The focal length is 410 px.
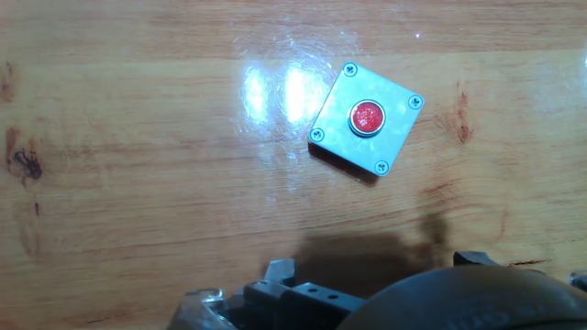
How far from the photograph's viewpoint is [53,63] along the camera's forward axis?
0.43 m

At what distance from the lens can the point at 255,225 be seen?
1.408 feet

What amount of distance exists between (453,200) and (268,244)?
19.6 centimetres

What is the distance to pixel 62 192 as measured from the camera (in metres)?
0.43

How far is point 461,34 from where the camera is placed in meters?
0.42

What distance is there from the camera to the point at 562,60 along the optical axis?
42.4cm

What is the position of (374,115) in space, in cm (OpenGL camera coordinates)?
(6.0, 4.1, -33.0)

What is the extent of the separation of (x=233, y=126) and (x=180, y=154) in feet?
0.20

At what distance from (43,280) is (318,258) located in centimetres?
28.6

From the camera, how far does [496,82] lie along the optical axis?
42.5cm

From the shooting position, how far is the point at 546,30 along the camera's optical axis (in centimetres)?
42.3

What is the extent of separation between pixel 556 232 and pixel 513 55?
0.19 meters

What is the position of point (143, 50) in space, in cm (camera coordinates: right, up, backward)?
(-15.9, 11.9, -42.5)

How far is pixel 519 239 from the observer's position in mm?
428

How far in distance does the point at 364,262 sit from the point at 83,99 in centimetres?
33.4

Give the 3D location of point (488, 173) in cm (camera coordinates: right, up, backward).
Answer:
(19.3, -0.6, -42.7)

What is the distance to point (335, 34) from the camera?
1.391 ft

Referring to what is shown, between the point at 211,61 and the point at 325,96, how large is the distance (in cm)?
12.2
